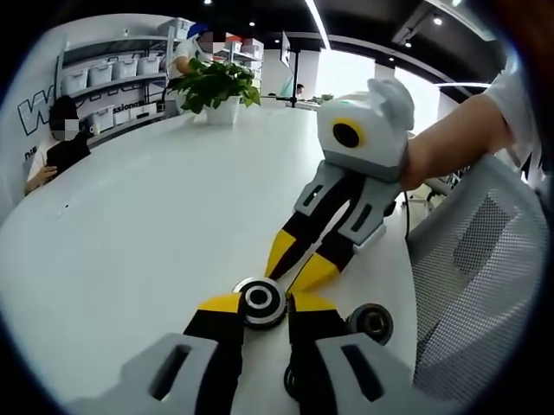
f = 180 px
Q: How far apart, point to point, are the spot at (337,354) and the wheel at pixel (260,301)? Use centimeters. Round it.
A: approx. 8cm
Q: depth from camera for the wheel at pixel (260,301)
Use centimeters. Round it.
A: approx. 12cm
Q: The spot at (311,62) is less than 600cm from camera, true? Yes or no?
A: yes
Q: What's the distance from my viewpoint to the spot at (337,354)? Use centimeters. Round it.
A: approx. 5cm
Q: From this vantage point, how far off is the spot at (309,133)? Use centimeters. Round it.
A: approx. 65cm
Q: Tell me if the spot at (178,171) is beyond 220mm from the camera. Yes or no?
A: yes
